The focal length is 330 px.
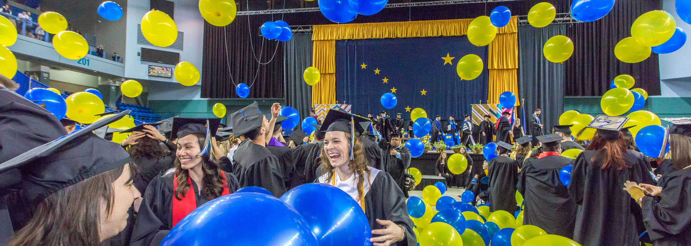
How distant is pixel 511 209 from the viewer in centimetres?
470

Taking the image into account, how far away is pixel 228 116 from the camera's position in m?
15.5

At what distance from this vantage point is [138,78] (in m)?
14.2

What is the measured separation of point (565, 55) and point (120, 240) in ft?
19.8

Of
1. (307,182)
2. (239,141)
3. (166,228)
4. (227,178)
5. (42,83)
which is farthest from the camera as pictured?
(42,83)

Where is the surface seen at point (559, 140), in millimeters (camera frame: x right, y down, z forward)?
(2300, 187, 3598)

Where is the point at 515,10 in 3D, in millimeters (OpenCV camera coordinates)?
(6632, -4389, 13023)

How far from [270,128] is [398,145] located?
3037 millimetres

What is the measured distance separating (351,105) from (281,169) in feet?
36.0

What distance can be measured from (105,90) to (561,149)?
17473mm

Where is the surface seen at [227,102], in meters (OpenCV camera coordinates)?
(-5.54, -0.95, 15.62)

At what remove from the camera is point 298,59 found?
14.4 metres

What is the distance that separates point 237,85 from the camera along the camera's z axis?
586 inches

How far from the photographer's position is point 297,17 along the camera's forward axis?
47.8 feet

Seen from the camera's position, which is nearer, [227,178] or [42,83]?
[227,178]

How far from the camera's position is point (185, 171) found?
1.88 metres

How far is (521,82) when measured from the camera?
12.8 m

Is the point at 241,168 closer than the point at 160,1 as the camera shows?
Yes

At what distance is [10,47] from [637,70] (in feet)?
66.1

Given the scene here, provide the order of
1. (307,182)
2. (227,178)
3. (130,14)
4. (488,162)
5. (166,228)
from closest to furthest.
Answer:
(166,228)
(227,178)
(307,182)
(488,162)
(130,14)

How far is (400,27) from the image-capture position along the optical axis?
1367cm

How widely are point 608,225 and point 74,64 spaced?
15.0 m

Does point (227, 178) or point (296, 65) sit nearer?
point (227, 178)
